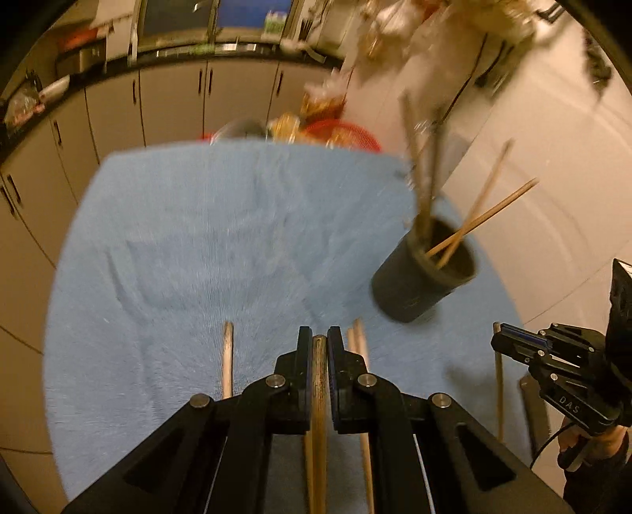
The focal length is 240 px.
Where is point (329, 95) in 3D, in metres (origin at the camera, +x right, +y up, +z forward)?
(0.065, 0.824, 0.917)

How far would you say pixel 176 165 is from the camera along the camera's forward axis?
306 millimetres

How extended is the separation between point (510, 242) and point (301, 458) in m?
0.585

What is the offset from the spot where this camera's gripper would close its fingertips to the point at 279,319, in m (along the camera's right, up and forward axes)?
(-0.035, -0.010, 0.095)

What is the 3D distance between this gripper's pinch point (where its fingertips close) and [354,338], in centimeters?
11.4

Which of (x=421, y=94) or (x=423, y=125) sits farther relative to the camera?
(x=421, y=94)

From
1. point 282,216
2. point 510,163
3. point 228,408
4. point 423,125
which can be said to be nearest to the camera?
point 228,408

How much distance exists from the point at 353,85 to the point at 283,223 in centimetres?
106.3

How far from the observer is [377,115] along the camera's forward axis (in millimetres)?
810

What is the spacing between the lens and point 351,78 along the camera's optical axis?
908 millimetres

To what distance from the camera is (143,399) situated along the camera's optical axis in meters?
0.146

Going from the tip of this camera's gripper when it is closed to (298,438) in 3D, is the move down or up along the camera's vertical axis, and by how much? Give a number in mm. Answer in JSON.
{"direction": "down", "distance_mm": 106}

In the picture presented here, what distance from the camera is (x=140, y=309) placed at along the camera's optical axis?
0.187 metres

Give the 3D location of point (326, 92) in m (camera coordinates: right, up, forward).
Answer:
(0.050, 0.833, 0.906)

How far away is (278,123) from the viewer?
668 mm

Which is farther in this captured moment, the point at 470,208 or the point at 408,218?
the point at 470,208

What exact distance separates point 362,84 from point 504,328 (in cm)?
113.4

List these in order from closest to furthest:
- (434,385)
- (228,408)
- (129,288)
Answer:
(228,408)
(129,288)
(434,385)

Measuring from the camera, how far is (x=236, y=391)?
179mm

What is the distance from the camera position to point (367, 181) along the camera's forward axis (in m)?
0.406

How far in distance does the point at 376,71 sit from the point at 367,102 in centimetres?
15.8

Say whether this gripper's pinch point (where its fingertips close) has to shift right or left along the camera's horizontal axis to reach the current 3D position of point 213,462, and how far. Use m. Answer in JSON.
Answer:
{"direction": "left", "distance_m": 0.031}

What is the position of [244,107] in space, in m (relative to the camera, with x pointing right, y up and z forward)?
(-0.384, 0.887, 1.055)

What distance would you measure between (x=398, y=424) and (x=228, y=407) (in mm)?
55

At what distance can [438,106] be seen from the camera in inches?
21.13

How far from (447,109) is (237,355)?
30.23 inches
